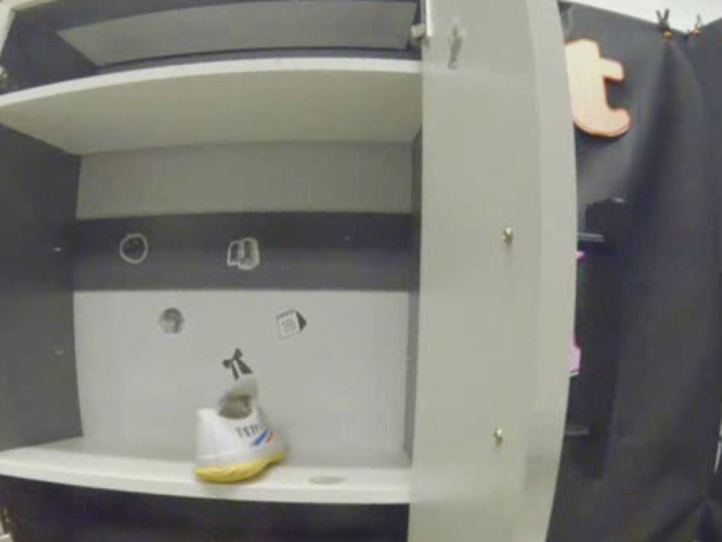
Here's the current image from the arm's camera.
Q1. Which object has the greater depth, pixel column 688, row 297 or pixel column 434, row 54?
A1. pixel column 688, row 297

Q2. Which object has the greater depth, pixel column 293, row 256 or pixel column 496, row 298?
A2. pixel column 293, row 256

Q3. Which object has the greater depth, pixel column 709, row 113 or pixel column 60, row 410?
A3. pixel column 709, row 113

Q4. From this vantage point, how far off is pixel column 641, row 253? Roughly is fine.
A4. around 100 cm

